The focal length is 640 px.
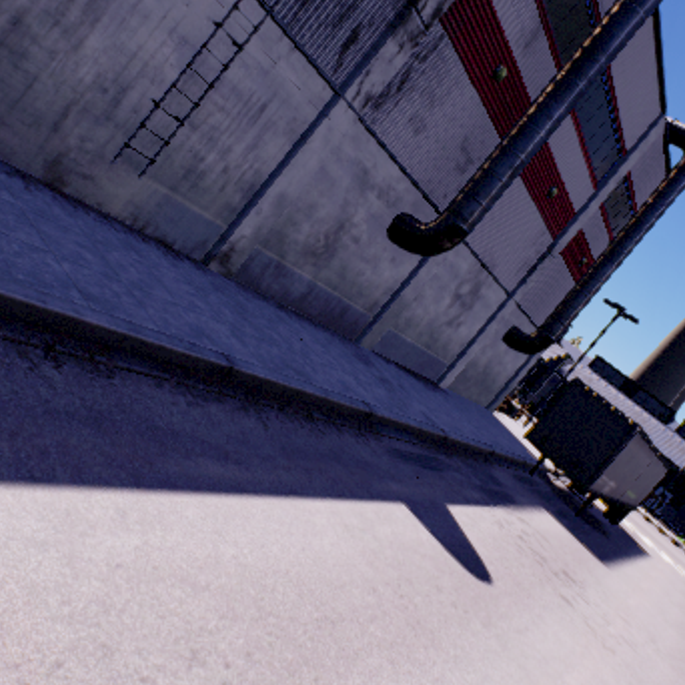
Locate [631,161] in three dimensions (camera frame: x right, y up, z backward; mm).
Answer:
(12409, 7871, -26884)

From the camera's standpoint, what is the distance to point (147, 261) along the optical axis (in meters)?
11.2

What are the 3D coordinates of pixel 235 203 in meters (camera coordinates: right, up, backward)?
(-2.39, 3.15, -13.98)

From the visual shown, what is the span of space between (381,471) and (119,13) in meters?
8.89

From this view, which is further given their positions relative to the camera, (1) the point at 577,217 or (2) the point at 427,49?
(1) the point at 577,217

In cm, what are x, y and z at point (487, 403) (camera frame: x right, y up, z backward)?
(774, -305, -3502)

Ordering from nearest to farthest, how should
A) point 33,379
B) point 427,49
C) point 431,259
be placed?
point 33,379
point 427,49
point 431,259

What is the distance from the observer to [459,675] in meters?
7.32

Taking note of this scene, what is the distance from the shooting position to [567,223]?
27030mm

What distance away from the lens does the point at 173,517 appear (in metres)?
5.83

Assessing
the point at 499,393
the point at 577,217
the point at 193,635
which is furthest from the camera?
the point at 499,393

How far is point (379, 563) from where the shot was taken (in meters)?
8.26

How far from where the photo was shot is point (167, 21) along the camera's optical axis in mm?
10266

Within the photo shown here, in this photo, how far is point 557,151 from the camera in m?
22.4

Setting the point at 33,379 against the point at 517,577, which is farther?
the point at 517,577

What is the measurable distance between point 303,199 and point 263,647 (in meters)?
11.7

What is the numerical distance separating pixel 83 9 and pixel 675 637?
67.7ft

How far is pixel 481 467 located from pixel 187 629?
624 inches

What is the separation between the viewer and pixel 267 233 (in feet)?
50.2

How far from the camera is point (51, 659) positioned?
382 centimetres

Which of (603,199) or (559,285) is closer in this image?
(603,199)

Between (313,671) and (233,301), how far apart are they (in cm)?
891

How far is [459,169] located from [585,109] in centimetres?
669
